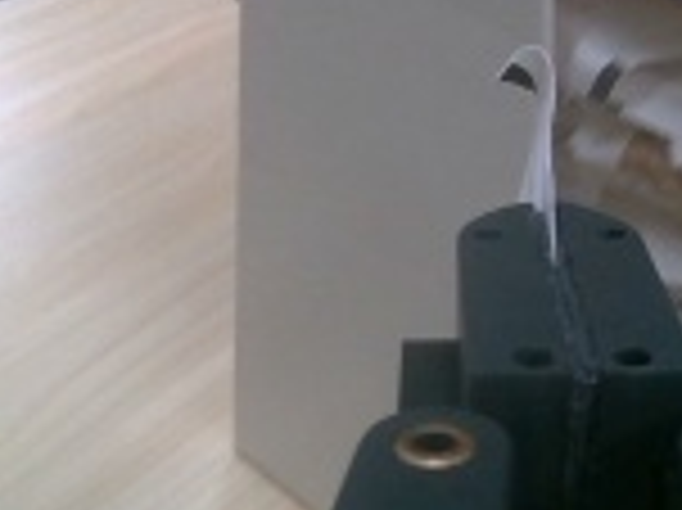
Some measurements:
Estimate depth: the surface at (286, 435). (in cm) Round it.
31

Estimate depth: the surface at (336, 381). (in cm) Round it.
28

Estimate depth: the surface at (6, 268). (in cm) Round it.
39

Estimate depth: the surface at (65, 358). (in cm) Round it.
36

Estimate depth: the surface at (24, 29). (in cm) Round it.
51

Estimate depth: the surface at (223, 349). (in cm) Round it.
37

